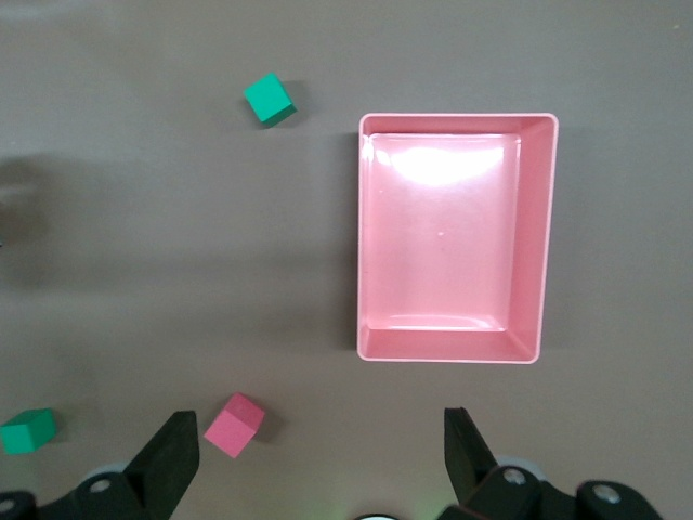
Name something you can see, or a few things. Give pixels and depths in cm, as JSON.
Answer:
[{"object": "red cube", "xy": [235, 424], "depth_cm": 64.0}]

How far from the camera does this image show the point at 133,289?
2.209ft

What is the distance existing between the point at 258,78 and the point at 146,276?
0.35 m

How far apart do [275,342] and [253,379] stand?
7.5 cm

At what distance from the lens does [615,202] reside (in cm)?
61.0

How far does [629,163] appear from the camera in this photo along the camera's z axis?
599 mm

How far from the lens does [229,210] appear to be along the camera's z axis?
2.109ft

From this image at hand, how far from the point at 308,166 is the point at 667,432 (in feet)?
2.33

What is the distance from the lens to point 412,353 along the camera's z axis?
0.58 metres

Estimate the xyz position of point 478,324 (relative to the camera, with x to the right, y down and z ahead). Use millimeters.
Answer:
(201, 98, 652)

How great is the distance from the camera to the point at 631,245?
2.031 feet

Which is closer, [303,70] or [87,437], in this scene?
[303,70]

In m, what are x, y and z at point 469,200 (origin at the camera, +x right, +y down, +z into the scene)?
(0.179, -0.090, 0.621)

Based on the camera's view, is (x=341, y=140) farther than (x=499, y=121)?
Yes

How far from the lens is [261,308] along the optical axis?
2.189ft

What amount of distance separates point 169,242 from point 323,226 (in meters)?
0.24

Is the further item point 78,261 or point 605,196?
point 78,261

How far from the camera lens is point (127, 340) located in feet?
2.26
